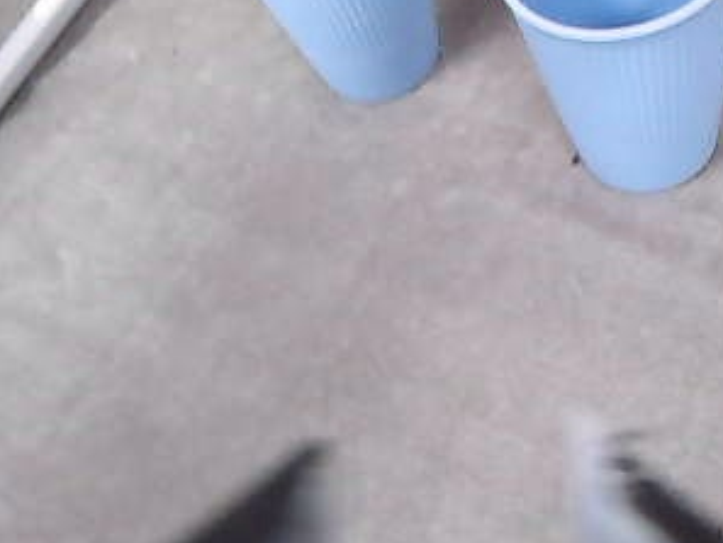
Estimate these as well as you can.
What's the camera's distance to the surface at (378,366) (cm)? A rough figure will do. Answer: The z-distance from the camera to the surface at (378,366) is 42 centimeters.
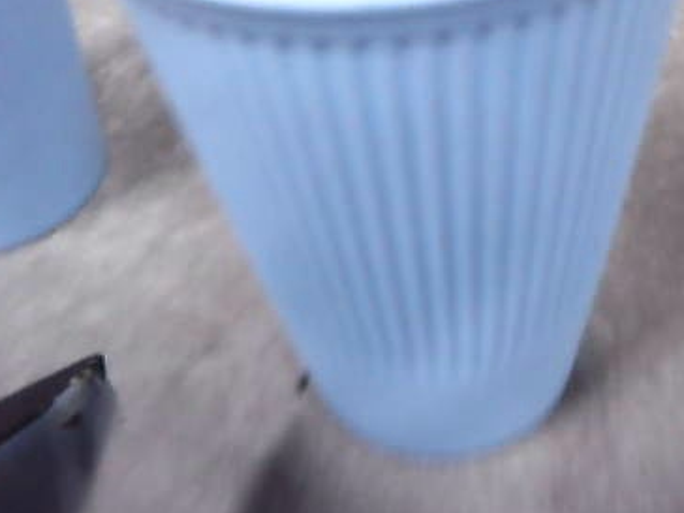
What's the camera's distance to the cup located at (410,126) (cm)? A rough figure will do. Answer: The z-distance from the camera to the cup located at (410,126) is 9 centimeters.
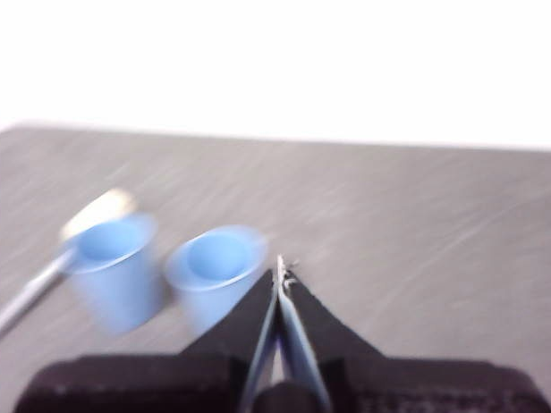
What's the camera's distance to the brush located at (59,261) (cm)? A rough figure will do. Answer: The z-distance from the camera to the brush located at (59,261) is 56 centimeters.
